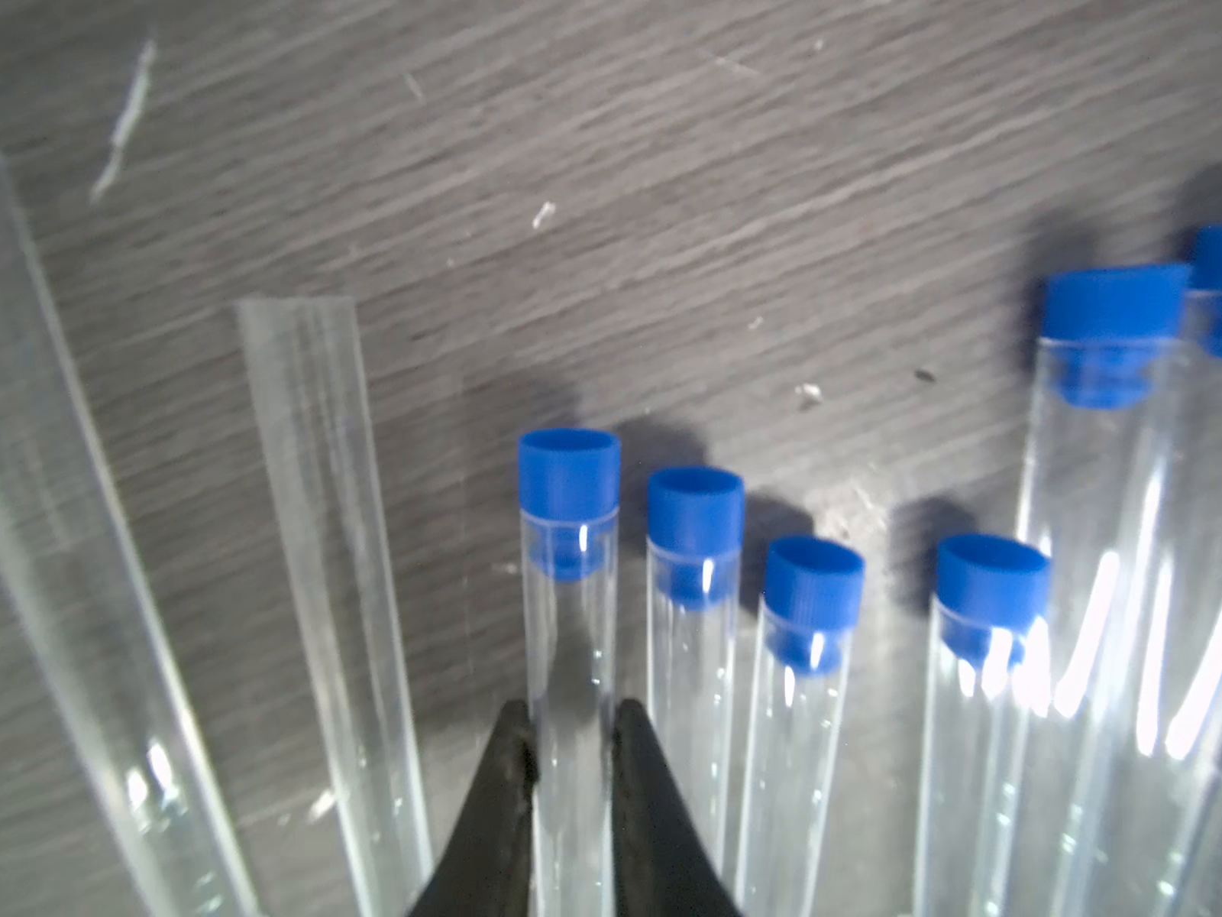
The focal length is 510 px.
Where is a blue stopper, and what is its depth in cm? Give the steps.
Position in the image: (1116, 307)
Edges: (1115, 268), (1115, 409)
Size in the image = 409 - 268 = 141 px
Real size ≈ 2.1 cm
Distance = focal length * real size / size in the image = 510 * 2.1 / 141 = 7.6 cm
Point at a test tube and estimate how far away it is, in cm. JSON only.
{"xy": [816, 571], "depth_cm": 8.6}
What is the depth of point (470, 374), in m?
0.085
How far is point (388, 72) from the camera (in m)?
0.075
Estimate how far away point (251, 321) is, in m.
0.081
